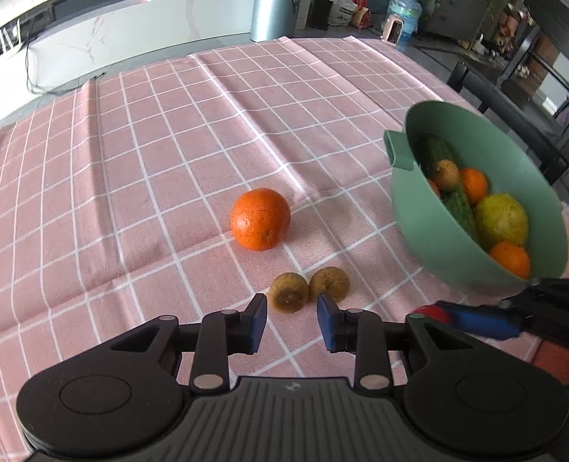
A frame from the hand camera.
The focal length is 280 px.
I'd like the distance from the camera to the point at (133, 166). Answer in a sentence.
The depth is 23.4 cm.
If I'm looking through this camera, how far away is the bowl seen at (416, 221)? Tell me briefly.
Looks like 17.8 cm.
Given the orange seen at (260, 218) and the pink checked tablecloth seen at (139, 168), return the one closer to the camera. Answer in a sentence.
The nearer one is the orange.
